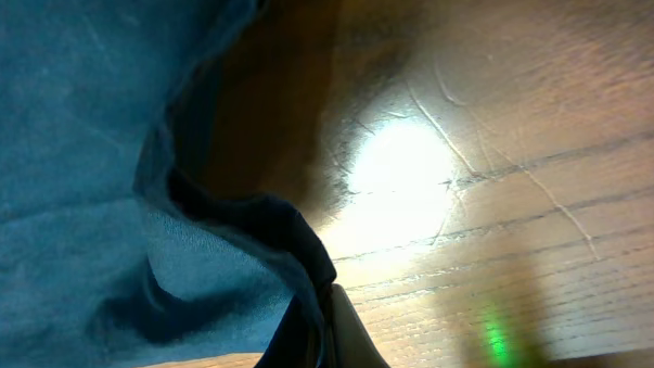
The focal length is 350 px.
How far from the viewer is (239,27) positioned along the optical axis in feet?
0.30

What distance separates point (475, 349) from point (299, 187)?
118 mm

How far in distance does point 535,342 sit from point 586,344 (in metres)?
0.02

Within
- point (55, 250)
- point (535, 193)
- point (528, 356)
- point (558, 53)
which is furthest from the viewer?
point (528, 356)

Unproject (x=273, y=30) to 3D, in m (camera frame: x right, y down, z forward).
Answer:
(-0.014, -0.040, 0.091)

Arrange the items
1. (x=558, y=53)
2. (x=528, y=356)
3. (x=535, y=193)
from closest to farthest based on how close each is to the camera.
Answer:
(x=558, y=53)
(x=535, y=193)
(x=528, y=356)

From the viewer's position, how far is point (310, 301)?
81 millimetres

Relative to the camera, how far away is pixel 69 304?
6.48 inches

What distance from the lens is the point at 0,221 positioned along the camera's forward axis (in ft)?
0.44

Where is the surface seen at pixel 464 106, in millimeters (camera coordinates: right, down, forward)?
(38, -21, 98)

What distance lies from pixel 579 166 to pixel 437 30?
0.196 ft

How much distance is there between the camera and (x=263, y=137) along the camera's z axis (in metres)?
0.11

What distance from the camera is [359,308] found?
15.7 cm

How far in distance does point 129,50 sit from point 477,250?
12.9cm

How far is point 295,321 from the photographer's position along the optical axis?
7.1cm

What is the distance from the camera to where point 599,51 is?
0.09 meters

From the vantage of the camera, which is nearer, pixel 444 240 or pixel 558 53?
pixel 558 53

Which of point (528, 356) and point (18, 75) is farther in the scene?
point (528, 356)

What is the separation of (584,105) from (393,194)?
57 mm

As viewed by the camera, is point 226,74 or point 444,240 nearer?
point 226,74

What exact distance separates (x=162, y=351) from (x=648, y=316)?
209mm

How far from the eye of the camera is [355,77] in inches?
3.78

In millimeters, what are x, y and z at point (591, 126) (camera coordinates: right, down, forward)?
(72, -16, 97)
